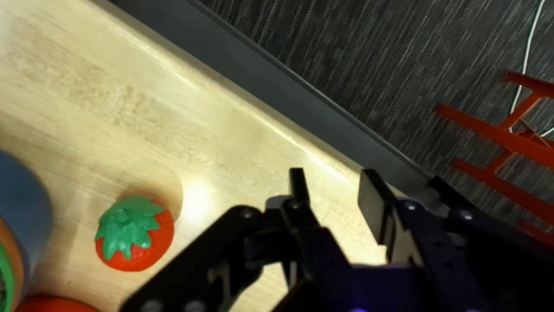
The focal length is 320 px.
[request] What depth would a depth sensor at the camera report for the toy at <133, 234>? Roughly is fine. Use a full sentence.
[reply] The distance between the lens and the toy at <133, 234> is 18 cm.
[request] Is it the spot at <72, 56> or the orange stool at <497, 134> that's farther from the camera? Use a full sentence.
[reply] Given the spot at <72, 56> and the orange stool at <497, 134>, the farther one from the lens is the orange stool at <497, 134>.
[request] What's nearer the camera in this picture, the spot at <266, 21> or the spot at <475, 200>? Use a full sentence.
[reply] Depth-wise, of the spot at <266, 21> and the spot at <475, 200>, the nearer is the spot at <266, 21>.
[request] Let me know how far beyond the spot at <238, 88> the spot at <410, 48> sits along the viewing direction. Roughly is fine. Use a full sentence.
[reply] Relative to the spot at <238, 88>, the spot at <410, 48> is further back by 98 cm.
[request] Measure how far the toy at <133, 234> and the orange stool at <497, 134> are from each other. Roughly is fine. Use a full sentence.
[reply] The distance of the toy at <133, 234> from the orange stool at <497, 134> is about 115 cm.
[request] i need the depth for the spot at <387, 286>
Roughly is fine. Use a full sentence.
[reply] From the lens, the spot at <387, 286> is about 9 cm away.
